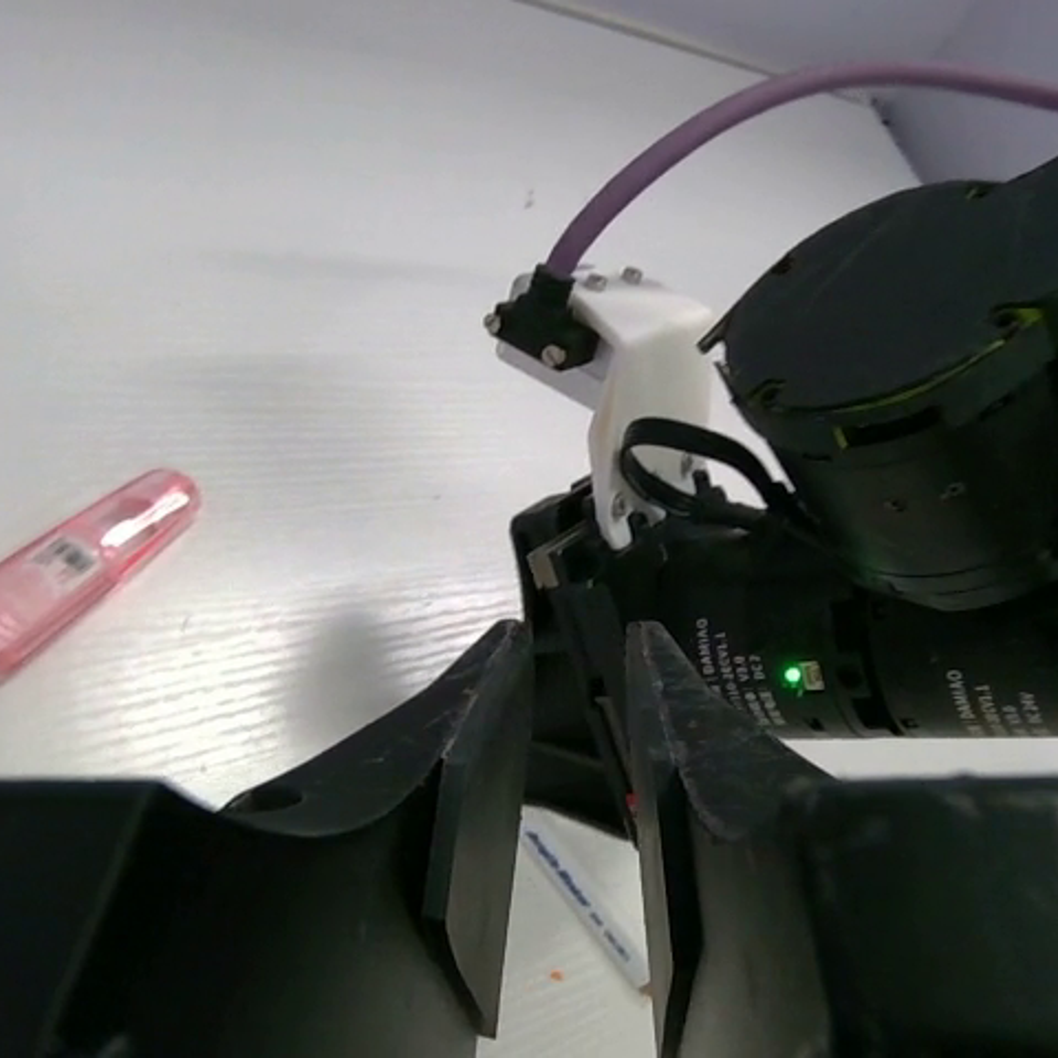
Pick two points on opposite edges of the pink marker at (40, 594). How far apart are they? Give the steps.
True size ≈ 2.6 cm
Edge pixels: (14, 553), (62, 627)
Size in pixels = √((62 − 14)² + (627 − 553)²) = 88 px
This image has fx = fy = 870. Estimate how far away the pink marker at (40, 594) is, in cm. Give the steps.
Depth = focal length × true size ÷ size in pixels = 870 × 2.6 ÷ 88 = 25.7 cm
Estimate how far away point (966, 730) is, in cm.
18.0
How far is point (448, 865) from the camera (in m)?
0.084
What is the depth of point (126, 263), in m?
0.331
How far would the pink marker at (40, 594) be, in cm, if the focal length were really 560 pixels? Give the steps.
Depth = focal length × true size ÷ size in pixels = 560 × 2.6 ÷ 88 = 16.5 cm
